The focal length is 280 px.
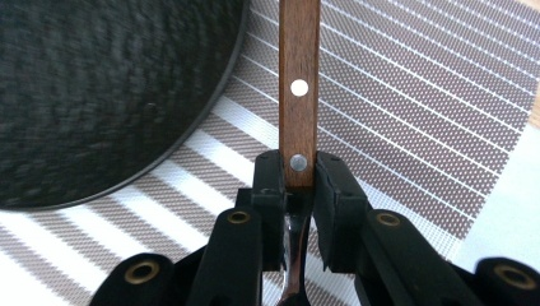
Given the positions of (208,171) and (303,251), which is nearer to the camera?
(303,251)

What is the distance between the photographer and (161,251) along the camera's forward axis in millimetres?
149

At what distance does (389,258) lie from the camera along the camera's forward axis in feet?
0.177

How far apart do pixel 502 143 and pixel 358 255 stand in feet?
0.405

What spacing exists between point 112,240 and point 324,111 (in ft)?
0.445

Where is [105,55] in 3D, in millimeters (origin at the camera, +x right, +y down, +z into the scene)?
(-93, -55, 156)

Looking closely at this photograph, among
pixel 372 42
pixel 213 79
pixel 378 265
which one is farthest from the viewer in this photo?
pixel 372 42

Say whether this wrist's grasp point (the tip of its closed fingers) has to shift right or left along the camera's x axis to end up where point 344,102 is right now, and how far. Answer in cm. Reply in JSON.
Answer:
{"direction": "right", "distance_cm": 3.2}

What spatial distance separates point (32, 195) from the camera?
134mm

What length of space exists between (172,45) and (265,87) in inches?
2.17

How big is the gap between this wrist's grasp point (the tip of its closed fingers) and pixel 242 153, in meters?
0.046

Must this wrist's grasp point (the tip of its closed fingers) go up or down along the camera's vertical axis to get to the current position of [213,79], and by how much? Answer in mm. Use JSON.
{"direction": "up", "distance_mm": 42}

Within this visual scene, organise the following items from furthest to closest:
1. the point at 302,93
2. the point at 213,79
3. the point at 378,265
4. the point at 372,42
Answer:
the point at 372,42 > the point at 213,79 > the point at 302,93 > the point at 378,265

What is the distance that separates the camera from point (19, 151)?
0.482 feet

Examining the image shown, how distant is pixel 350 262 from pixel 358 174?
78 millimetres

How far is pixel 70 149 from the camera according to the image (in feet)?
0.475

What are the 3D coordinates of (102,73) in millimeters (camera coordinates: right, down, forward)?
(-94, -45, 155)

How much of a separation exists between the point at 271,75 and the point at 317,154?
7.5 cm

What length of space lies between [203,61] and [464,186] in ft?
0.485

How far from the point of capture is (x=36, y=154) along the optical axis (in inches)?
5.73

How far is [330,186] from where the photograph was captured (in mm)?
77

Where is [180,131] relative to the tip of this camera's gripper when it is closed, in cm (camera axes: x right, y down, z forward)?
(-5.1, -1.6, 1.9)

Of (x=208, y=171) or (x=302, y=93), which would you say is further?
(x=208, y=171)

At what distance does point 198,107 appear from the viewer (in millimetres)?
133

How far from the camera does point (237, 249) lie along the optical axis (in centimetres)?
5.7

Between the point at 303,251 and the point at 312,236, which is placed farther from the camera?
the point at 312,236

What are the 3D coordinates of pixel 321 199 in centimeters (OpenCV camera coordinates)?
(1.6, 1.4, 8.5)
